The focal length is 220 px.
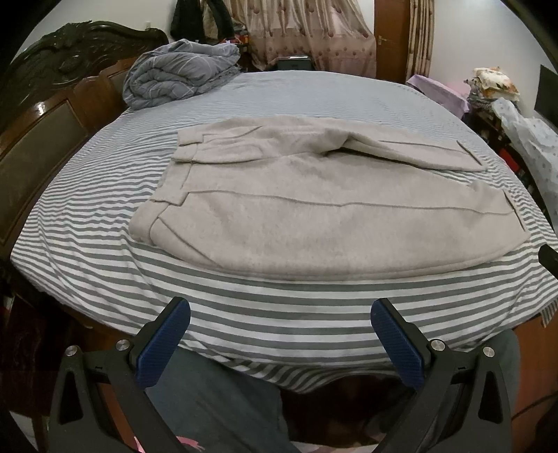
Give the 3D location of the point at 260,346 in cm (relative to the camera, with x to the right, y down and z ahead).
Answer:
(-2.1, 12.0, 20.9)

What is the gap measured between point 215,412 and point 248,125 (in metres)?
0.505

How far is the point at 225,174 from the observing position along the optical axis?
1.101 ft

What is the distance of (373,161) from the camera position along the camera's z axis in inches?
14.01

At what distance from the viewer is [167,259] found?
0.848 feet

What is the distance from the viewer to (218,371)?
0.209m

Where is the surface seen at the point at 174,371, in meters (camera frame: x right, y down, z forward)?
(-0.119, 0.155, 0.187)

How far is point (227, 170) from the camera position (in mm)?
341

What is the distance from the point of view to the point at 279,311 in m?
0.226

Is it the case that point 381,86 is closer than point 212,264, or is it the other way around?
point 212,264

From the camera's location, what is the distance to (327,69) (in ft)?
8.330

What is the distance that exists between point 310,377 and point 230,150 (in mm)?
391

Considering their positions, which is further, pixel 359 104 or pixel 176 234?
pixel 359 104

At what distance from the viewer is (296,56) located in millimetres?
2360

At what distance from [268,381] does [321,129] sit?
0.402 meters

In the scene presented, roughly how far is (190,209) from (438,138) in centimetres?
69.2

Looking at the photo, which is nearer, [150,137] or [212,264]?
[212,264]
